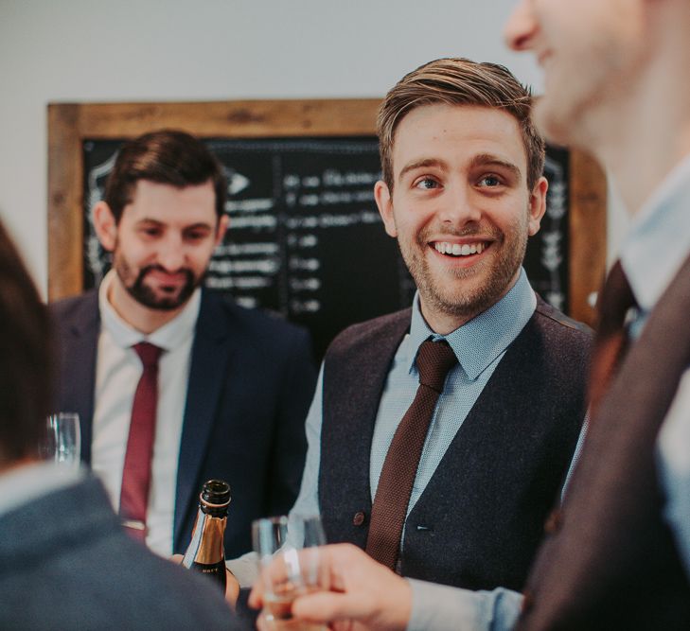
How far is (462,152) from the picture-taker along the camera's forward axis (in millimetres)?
1358

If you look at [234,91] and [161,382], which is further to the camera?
[234,91]

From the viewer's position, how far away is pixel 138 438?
207 centimetres

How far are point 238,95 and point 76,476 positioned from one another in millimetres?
2259

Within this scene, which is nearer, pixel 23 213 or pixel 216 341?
pixel 216 341

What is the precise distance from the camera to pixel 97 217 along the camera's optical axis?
7.75ft

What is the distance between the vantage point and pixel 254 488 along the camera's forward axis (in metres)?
2.12

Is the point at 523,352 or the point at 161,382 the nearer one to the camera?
the point at 523,352

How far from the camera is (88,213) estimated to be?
266 cm

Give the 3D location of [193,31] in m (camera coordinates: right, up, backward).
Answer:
(-0.57, 1.07, -2.64)

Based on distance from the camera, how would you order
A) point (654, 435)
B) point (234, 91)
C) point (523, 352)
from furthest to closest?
point (234, 91) → point (523, 352) → point (654, 435)

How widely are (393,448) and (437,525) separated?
6.8 inches

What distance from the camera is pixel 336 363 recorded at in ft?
5.42

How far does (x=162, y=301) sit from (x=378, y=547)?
1211mm

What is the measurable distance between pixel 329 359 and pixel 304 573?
0.81 meters

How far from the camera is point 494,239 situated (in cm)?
139

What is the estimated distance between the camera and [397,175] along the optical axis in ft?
4.88

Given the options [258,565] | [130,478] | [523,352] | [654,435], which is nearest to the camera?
[654,435]

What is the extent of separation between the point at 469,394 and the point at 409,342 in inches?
8.7

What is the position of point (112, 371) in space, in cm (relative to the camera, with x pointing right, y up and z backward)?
(-74, -18, -223)

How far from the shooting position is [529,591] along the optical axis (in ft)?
2.45

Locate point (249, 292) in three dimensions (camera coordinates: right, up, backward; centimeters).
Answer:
(-36, 9, -267)

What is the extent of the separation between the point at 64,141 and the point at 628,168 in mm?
2351
